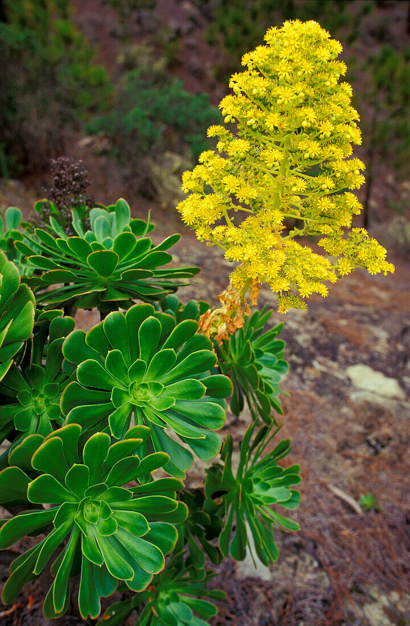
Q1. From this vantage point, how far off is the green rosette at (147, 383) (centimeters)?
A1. ~49.0cm.

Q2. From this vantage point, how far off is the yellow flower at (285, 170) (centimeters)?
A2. ~50.4cm.

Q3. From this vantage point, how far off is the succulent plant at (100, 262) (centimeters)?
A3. ~52.3cm.

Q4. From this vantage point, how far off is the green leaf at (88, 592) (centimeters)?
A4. ~42.9cm.

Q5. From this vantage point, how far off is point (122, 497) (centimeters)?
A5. ~44.4cm.

